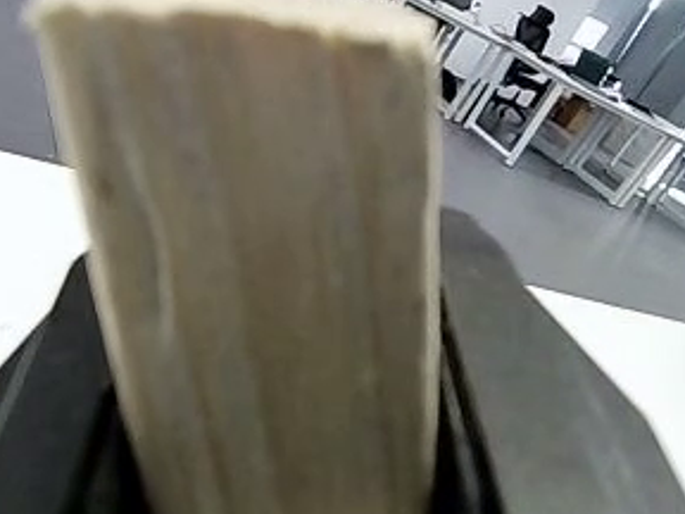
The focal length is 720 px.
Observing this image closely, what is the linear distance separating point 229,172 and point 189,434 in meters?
0.022

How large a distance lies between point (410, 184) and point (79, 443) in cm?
3.2

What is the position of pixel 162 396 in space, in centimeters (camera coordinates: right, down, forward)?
(-1.5, 1.1, 6.0)

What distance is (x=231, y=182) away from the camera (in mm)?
55

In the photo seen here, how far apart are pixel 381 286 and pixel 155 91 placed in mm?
23

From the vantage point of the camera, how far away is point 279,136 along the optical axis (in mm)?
54

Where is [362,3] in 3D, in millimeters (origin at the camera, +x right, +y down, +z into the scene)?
(2, -21, 57)

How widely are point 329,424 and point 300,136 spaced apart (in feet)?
0.078

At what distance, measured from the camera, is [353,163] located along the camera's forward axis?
55 millimetres

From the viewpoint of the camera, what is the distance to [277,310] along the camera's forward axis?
5.8 centimetres

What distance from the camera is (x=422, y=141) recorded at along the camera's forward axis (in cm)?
5.5

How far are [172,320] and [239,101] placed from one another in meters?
0.018

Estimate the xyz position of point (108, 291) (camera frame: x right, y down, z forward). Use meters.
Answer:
(-0.019, 0.003, 0.058)

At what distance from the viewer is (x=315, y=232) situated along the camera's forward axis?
5.6cm

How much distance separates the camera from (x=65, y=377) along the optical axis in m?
0.061

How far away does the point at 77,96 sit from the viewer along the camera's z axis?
0.174 ft

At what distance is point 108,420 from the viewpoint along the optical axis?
0.197 feet
